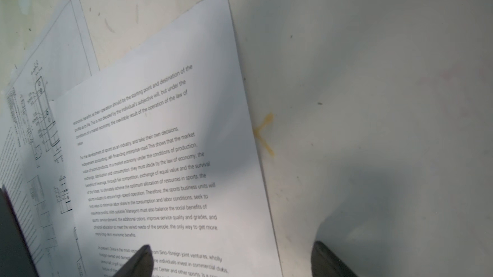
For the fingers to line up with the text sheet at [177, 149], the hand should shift 34 millimetres left.
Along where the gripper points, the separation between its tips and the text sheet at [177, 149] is 53 millimetres.
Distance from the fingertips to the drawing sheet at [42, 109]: 256 millimetres.
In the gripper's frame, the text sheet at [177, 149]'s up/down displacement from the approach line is 26 millimetres up.
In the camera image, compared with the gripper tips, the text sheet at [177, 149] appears higher.
